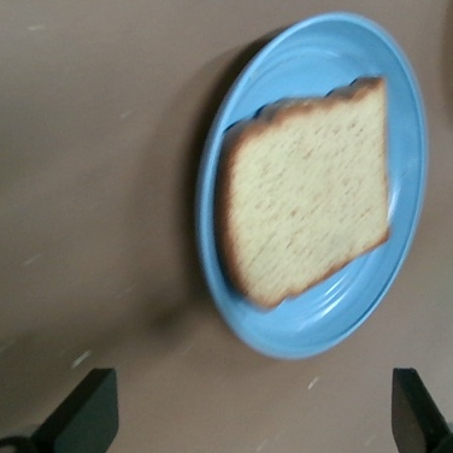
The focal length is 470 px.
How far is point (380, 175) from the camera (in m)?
0.308
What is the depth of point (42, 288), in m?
0.191
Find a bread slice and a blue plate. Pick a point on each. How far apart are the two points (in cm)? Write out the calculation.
Bread slice: pixel (301, 199), depth ~ 26.1 cm
Blue plate: pixel (325, 51), depth ~ 27.0 cm
Difference in the image plane ~ 8.7 cm
Depth difference = 27.0 - 26.1 = 0.9 cm
Total distance = sqrt(difference in the image plane**2 + depth difference**2) = sqrt(8.7**2 + 0.9**2) = 8.7 cm
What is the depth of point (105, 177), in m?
0.202
